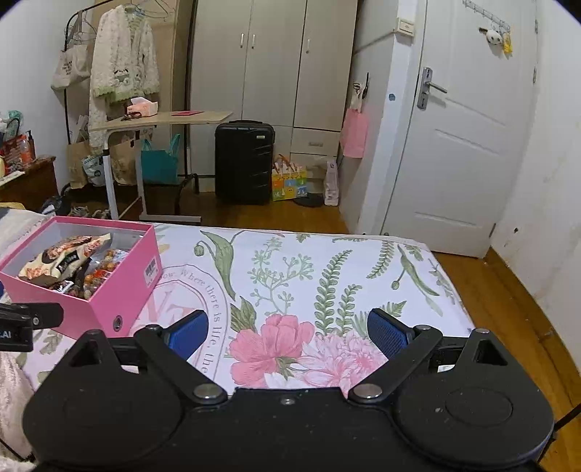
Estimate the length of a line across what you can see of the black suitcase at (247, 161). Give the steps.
Actual size ≈ 35.8 cm
Edge pixels: (215, 161), (272, 162)
Size in the image = √((272 - 215)² + (162 - 161)²) = 57 px
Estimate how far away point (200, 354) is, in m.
0.359
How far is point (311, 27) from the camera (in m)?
1.313
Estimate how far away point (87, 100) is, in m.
1.333
